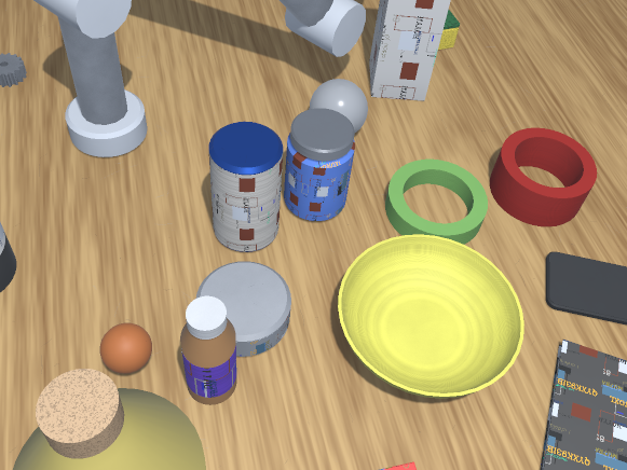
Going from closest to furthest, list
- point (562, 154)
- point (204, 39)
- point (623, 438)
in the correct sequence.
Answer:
point (623, 438) → point (562, 154) → point (204, 39)

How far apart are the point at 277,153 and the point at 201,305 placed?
0.17 m

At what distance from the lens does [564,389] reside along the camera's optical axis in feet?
2.04

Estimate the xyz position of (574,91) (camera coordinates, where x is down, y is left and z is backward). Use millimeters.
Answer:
(-189, -342, -900)

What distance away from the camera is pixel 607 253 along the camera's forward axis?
2.415ft

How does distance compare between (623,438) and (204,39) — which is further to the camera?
(204,39)

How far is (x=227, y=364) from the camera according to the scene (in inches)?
22.01

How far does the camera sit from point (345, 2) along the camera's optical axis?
2.482 feet

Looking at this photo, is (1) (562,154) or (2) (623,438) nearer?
(2) (623,438)

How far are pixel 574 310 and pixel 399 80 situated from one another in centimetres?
34.2

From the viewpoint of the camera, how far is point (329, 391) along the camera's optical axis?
2.026 feet

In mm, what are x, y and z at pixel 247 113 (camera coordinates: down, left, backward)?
(-143, 77, -826)

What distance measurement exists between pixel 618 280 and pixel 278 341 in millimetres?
353

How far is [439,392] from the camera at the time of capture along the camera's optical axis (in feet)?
1.96

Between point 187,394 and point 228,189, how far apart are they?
18.1 cm

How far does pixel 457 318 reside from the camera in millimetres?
668

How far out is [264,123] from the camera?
0.82m
